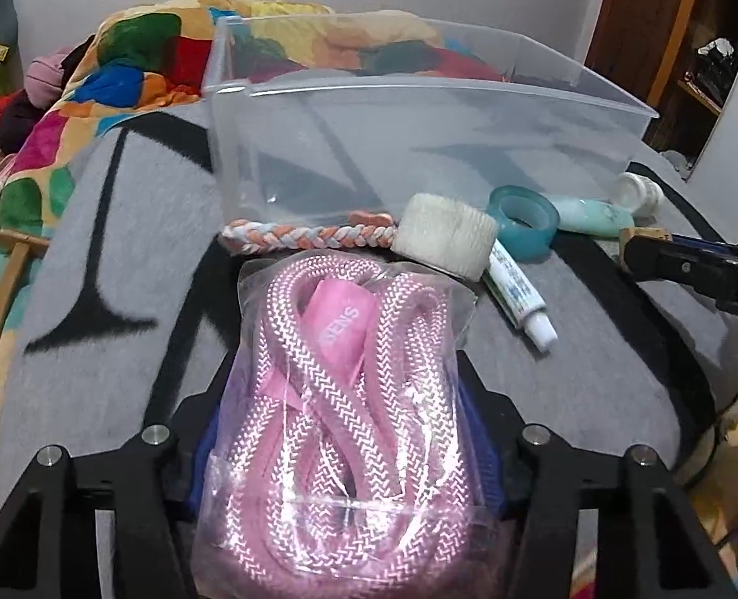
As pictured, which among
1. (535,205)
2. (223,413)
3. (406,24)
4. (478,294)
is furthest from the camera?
(406,24)

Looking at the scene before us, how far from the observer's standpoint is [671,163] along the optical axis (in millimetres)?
1146

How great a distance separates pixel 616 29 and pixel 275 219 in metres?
2.453

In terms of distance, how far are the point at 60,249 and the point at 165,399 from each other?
0.367 ft

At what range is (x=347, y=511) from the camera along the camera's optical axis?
0.074 metres

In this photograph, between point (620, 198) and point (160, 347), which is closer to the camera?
point (160, 347)

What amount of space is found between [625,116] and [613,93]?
1.83 inches

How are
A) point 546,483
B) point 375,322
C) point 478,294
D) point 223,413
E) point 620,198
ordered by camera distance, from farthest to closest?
point 620,198, point 478,294, point 375,322, point 223,413, point 546,483

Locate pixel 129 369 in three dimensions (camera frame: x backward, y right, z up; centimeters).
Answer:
(-12.0, -8.6, -2.8)

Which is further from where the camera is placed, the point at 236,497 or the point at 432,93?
the point at 432,93

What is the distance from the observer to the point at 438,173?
0.556 ft

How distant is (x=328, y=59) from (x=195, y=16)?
52.5cm

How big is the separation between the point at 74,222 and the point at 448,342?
197mm

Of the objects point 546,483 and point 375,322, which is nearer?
point 546,483

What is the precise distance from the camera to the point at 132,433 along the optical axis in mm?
106

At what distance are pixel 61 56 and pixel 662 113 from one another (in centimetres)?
191.1

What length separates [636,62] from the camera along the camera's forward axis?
142.9cm

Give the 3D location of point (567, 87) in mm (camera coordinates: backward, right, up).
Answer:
(-236, 157, 158)

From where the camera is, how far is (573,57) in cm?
187.8

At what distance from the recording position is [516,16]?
5.170 feet

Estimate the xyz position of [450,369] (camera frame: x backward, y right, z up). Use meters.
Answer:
(-0.105, 0.023, -0.020)

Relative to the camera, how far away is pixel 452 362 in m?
0.107

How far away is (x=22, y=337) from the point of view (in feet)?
0.387
